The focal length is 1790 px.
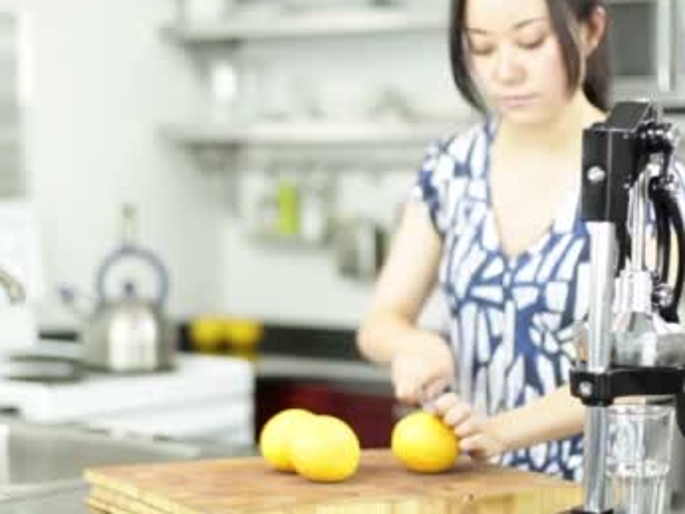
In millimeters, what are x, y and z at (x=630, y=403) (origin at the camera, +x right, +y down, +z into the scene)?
(266, 136, 1659)

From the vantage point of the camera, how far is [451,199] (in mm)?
2536

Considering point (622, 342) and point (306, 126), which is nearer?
point (622, 342)

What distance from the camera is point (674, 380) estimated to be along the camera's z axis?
1.65 m

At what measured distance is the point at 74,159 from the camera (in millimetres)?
4631

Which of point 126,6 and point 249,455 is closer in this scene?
point 249,455

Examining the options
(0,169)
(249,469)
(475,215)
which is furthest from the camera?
(0,169)

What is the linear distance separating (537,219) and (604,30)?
270 mm

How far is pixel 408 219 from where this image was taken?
8.47 feet

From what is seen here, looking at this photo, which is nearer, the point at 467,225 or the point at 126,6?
the point at 467,225

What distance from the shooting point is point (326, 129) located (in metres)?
4.64

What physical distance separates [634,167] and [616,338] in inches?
6.2

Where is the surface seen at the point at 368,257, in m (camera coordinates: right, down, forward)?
(0.07, 0.00, 4.78)

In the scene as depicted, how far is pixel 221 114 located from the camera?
16.5ft

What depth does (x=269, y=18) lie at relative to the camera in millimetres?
4733

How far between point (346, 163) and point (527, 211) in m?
2.48

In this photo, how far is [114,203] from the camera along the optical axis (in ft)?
15.7

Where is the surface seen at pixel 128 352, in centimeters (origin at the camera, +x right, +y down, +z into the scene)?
(-48, 21, 396)

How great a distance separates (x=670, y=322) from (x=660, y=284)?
42 millimetres

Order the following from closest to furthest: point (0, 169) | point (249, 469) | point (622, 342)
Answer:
point (622, 342) → point (249, 469) → point (0, 169)

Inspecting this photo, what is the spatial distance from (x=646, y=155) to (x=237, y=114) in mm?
3475

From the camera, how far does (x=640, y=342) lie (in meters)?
1.63

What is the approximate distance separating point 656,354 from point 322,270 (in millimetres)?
3382
